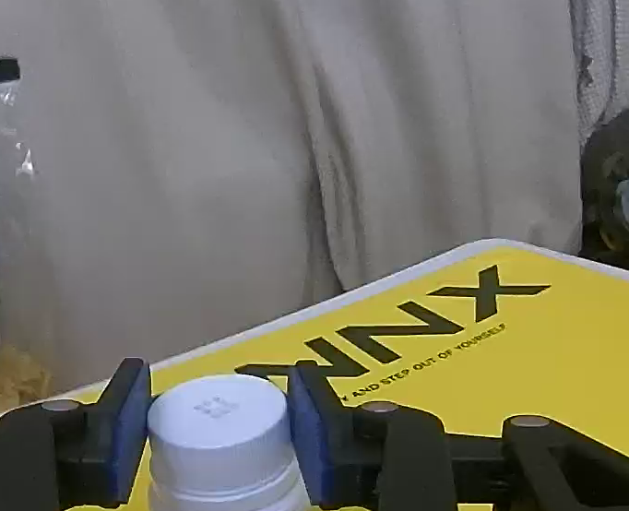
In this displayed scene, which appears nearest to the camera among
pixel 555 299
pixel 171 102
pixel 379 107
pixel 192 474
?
pixel 192 474

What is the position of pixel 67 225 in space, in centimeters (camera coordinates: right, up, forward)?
(-24.8, 2.9, 66.7)

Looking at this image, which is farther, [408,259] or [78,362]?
[408,259]

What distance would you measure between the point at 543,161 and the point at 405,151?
0.242 m

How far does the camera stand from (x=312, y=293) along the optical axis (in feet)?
2.838

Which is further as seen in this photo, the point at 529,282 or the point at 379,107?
the point at 379,107

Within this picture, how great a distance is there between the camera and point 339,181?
80.1cm

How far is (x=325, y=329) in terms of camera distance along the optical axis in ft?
1.020

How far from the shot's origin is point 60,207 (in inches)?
25.83

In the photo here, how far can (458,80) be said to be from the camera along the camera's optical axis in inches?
31.97

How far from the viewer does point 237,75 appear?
28.66 inches

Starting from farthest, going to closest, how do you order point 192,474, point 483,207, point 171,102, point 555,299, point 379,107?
point 483,207, point 379,107, point 171,102, point 555,299, point 192,474

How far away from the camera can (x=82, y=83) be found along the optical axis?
2.099ft

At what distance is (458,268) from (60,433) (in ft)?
0.918

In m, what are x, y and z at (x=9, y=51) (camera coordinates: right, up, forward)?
(-0.284, 0.192, 0.586)

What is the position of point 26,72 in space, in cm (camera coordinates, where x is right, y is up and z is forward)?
(-27.2, 17.4, 60.1)

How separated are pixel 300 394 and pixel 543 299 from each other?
0.205 meters

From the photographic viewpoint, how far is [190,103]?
28.11 inches

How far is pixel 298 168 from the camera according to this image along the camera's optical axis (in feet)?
2.610

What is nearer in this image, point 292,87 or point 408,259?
point 292,87

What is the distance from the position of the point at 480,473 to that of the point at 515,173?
2.814 ft

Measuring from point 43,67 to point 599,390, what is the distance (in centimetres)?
57.3

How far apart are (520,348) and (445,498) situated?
0.196 meters
